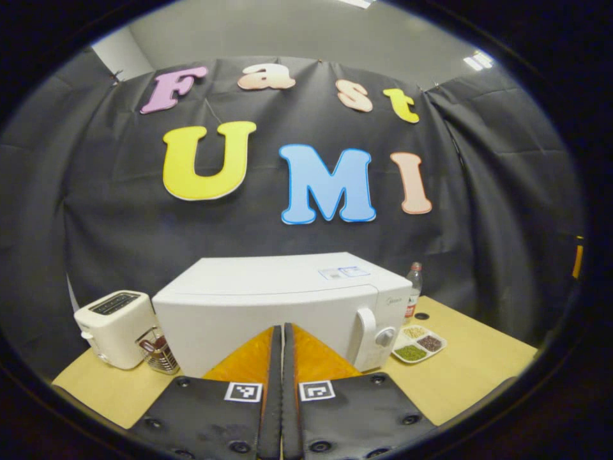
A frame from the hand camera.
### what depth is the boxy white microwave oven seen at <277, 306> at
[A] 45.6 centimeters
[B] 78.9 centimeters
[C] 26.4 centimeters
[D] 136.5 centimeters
[C] 26.4 centimeters

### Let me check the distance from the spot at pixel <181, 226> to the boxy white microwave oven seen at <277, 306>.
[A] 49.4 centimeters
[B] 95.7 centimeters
[A] 49.4 centimeters

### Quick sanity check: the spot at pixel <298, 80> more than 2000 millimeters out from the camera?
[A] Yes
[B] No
[B] No

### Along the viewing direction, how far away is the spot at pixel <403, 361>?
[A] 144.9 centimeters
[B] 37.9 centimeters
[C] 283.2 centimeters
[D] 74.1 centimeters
[B] 37.9 centimeters

